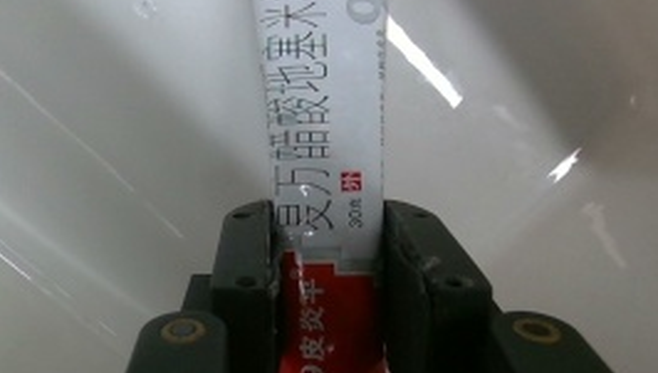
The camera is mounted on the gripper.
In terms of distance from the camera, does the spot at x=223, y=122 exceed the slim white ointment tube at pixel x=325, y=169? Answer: Yep.
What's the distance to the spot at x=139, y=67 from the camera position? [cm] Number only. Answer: 12.9
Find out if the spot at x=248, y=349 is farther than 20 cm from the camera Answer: Nope.
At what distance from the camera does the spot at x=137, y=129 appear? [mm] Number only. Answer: 133
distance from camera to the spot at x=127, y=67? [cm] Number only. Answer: 12.9
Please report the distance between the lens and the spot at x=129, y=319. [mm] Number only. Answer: 145
